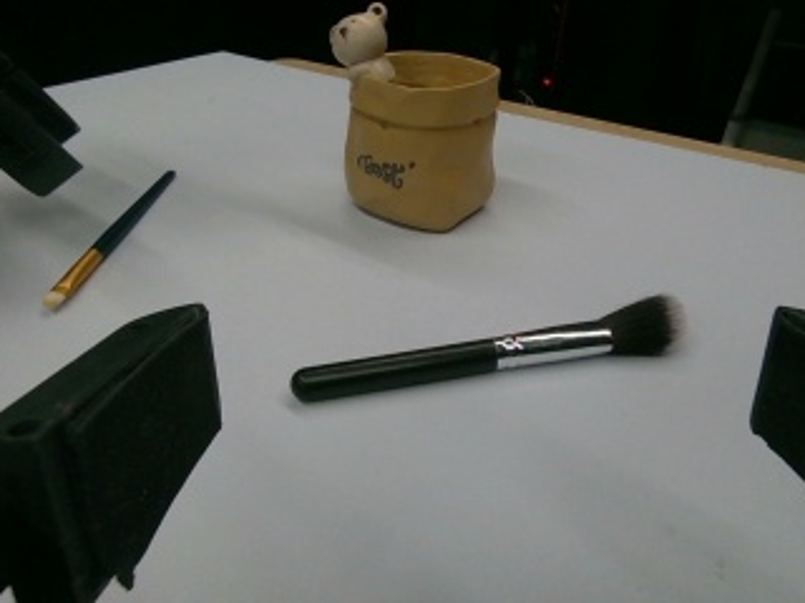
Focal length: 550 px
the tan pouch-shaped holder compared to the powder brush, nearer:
the powder brush
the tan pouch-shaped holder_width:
7.6cm
